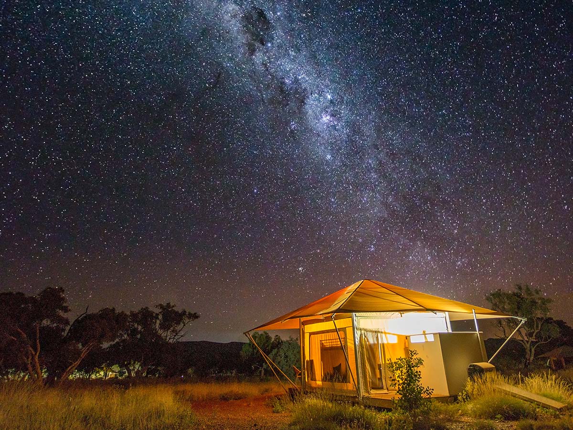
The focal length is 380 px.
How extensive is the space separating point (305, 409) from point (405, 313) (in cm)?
406

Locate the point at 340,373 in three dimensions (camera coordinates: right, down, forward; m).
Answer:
(1.43, 4.22, 10.21)

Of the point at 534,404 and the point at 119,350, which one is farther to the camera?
the point at 119,350

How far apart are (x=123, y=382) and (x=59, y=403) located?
1174cm

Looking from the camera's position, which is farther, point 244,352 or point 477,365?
point 244,352

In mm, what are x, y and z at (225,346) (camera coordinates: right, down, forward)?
(-7308, 15610, 45594)

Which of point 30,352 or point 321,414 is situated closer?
point 321,414

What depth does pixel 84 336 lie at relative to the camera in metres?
14.8

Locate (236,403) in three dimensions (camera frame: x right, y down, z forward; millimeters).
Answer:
(-1308, 4952, 10039)

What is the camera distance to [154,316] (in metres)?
21.4

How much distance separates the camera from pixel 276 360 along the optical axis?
2255 cm

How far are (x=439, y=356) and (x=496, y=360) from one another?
21.9m

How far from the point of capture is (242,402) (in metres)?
10.5

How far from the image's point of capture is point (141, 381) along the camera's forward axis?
1830 cm

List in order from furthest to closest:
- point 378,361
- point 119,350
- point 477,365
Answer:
point 119,350 → point 378,361 → point 477,365

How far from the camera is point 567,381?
10.9m

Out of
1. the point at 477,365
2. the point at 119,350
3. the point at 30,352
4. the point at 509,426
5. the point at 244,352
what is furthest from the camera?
the point at 244,352

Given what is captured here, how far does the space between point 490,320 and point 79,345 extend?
24544 millimetres

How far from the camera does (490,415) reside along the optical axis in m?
6.10

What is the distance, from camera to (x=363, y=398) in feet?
25.3

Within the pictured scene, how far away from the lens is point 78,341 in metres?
14.7

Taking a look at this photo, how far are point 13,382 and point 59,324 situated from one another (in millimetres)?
6193

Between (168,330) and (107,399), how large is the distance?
570 inches
